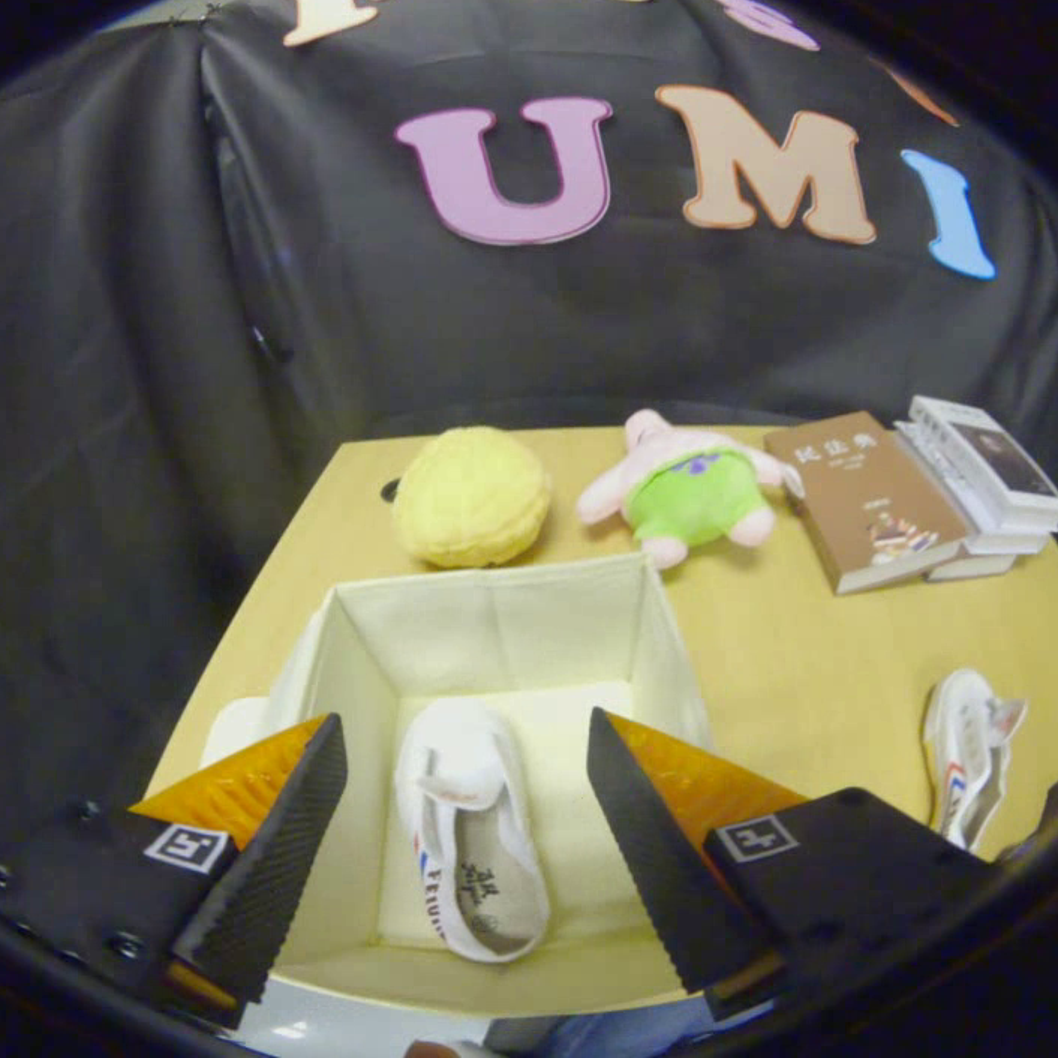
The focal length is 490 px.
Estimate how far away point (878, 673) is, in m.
0.312
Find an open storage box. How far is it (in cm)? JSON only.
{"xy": [655, 640], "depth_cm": 25.9}
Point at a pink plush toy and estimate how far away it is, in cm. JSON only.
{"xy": [690, 489], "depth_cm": 40.9}
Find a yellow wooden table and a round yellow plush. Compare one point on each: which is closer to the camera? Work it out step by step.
Yellow wooden table: pixel (823, 654), depth ≈ 34.4 cm
Round yellow plush: pixel (471, 496), depth ≈ 46.9 cm
Comparison: 34.4 < 46.9
Closer: yellow wooden table
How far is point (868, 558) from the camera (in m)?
0.363
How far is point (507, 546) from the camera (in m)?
0.458
